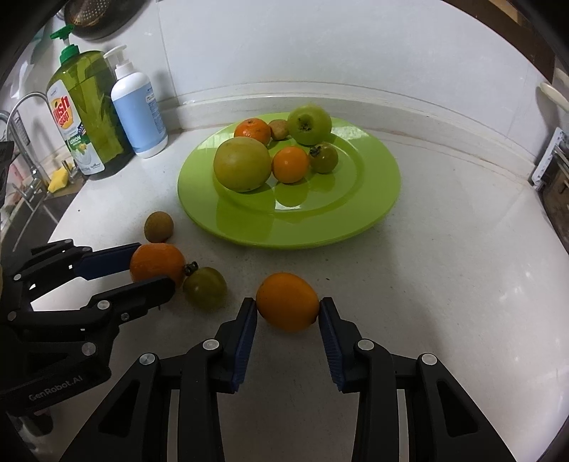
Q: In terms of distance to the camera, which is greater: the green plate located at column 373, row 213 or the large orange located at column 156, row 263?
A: the green plate
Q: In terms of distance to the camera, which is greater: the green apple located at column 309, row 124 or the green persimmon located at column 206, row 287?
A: the green apple
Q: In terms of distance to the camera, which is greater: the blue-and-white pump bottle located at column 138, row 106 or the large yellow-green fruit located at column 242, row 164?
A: the blue-and-white pump bottle
